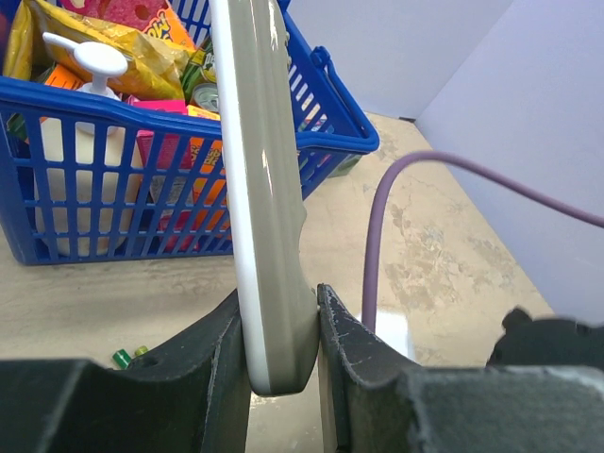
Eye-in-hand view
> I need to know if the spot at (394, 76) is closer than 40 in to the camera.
Yes.
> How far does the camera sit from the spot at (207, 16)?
20.5 in.
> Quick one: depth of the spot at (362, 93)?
33.8 in.
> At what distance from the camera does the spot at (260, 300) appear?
3.9 in.
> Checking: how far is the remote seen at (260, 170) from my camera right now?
4.0 in.
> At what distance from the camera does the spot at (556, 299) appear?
28.7 in.
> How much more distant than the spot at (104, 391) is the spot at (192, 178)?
9.4 in.
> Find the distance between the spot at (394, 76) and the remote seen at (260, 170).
33.7 in.
